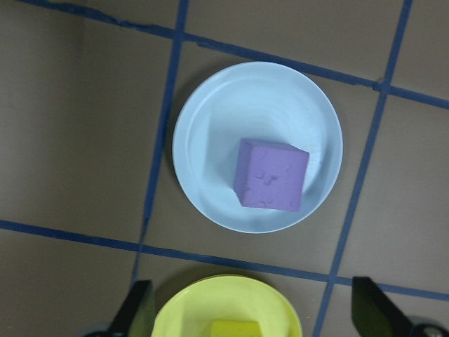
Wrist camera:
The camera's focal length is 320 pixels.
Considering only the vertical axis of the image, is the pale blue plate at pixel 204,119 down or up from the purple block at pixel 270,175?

up

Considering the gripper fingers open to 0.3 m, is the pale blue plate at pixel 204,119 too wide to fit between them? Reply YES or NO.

NO

